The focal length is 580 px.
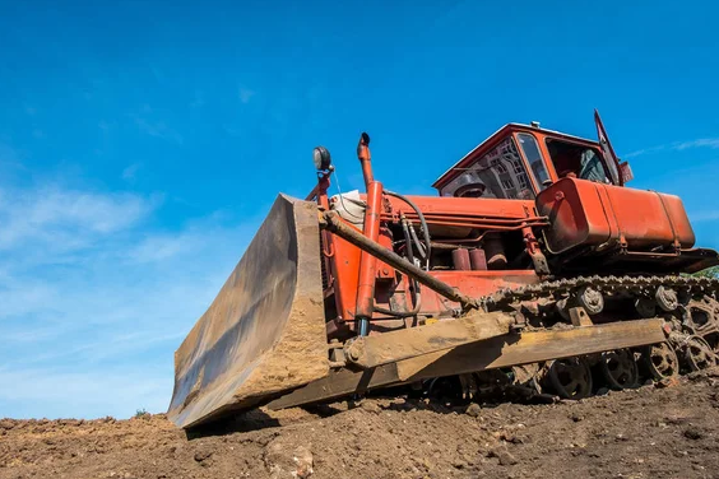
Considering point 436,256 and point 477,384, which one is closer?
point 477,384

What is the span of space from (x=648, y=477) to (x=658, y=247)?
13.7ft

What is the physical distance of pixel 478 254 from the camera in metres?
5.92

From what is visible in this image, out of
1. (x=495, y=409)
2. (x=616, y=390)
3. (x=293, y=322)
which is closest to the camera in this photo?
(x=293, y=322)

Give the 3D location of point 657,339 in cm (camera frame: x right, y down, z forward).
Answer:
(258, 87, 495)

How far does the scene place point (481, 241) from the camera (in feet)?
19.8

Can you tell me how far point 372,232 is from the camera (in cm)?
509

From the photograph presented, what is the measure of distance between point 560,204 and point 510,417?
104 inches

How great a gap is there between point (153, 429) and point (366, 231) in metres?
2.42

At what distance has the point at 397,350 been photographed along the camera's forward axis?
10.9ft

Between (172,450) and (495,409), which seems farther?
(495,409)

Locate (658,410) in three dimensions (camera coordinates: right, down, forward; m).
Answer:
(2.00, 1.15, 3.81)

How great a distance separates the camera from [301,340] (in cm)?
299

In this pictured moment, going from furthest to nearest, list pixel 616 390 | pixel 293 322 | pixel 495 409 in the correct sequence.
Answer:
pixel 616 390
pixel 495 409
pixel 293 322

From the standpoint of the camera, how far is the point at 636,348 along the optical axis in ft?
17.6

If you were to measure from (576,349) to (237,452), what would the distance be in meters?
2.65

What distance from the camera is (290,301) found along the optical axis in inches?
123

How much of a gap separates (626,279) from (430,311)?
182cm

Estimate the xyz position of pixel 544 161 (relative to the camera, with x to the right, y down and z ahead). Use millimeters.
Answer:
(2189, -925, 6758)

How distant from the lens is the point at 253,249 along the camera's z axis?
4.34 m

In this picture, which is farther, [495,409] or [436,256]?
[436,256]

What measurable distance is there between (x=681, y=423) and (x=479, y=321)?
133 centimetres

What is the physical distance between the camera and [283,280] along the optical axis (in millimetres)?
3474
